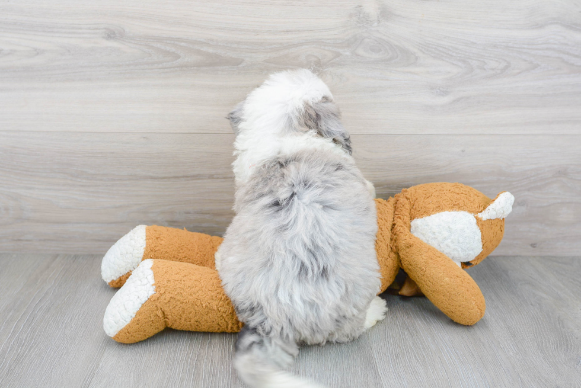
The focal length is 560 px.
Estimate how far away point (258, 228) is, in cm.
65.9
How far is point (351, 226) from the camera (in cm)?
66.9
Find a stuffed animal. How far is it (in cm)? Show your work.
Location: (401, 242)
Edges: (110, 301), (501, 233)
Apparent size = √((501 - 110)² + (301 - 233)²) = 397 px
Physical size ≈ 54.0 cm
Depth = focal length · physical size / apparent size = 560 · 54.0 / 397 = 76.2 cm
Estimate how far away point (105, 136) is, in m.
0.852
